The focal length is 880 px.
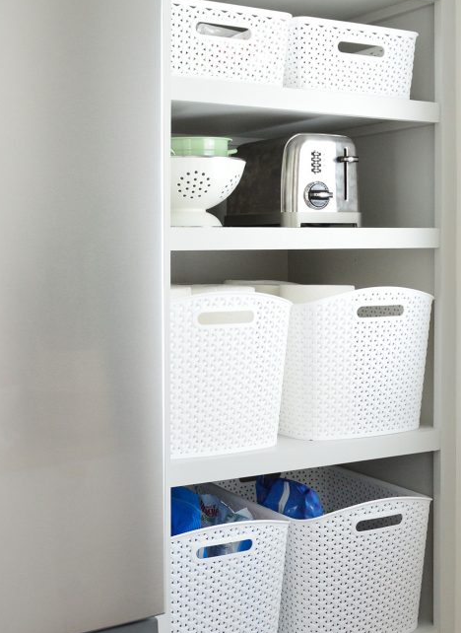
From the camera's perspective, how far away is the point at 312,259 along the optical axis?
204cm

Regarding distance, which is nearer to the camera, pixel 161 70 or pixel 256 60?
pixel 161 70

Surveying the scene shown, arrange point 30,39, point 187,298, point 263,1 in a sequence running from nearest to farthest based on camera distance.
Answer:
1. point 30,39
2. point 187,298
3. point 263,1

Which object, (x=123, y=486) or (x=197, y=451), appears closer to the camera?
(x=123, y=486)

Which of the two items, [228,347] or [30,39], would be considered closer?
[30,39]

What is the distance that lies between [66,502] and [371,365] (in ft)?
2.20

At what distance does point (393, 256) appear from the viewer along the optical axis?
1.79m

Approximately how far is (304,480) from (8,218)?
1.08 metres

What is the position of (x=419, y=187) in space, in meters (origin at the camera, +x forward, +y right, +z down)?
(1.72, 0.36, -0.25)

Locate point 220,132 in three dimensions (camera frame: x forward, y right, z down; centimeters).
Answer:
(186, -2, -39)

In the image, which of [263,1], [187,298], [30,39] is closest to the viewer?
[30,39]

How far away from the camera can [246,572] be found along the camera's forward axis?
1472mm

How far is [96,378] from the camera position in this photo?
1.16 metres

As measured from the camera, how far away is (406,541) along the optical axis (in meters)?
1.65

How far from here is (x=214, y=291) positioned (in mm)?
1450

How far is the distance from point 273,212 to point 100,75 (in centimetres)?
55

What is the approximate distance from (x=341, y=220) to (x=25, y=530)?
0.82 m

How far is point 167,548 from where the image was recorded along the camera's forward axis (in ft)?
4.14

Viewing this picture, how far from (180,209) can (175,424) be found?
0.36 meters

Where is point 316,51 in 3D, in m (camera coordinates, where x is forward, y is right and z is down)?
(1.56, 0.15, -0.46)

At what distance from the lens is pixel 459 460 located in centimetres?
169

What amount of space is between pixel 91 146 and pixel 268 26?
0.49 metres

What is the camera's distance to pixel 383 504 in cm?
162
